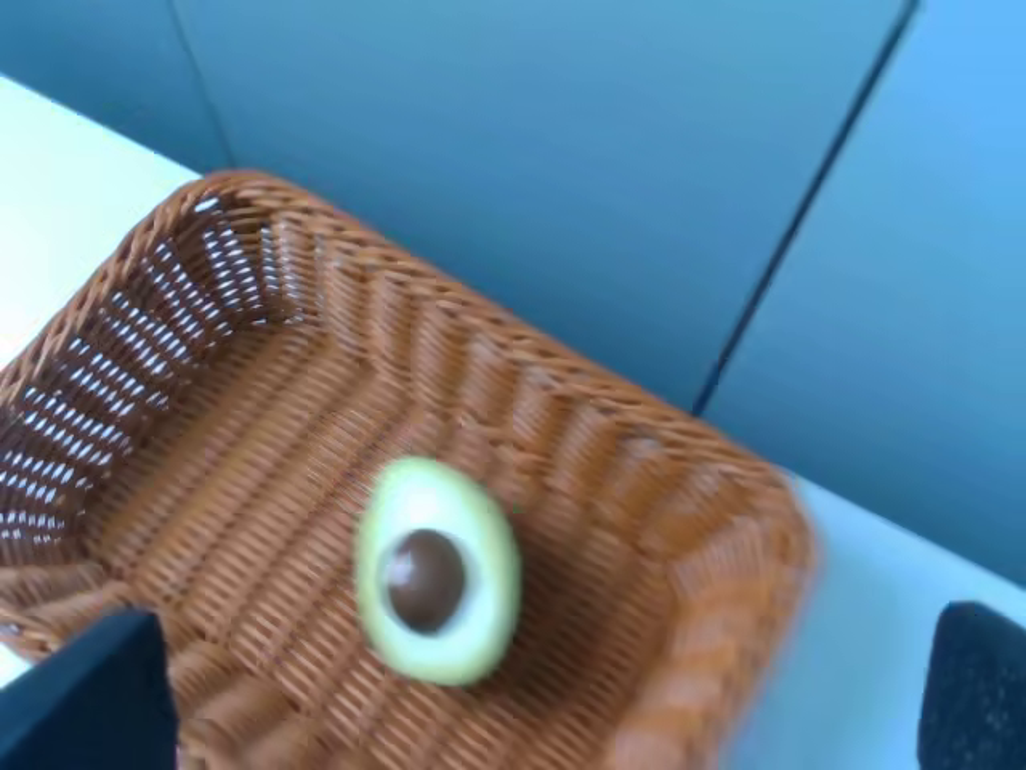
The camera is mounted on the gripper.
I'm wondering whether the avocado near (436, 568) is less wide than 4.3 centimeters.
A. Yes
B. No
B.
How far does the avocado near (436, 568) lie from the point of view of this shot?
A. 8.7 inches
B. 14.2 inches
B.
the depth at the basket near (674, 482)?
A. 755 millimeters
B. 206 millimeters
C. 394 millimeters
C.
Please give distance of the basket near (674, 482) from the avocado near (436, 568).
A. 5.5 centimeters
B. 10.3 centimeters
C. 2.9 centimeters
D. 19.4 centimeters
B.
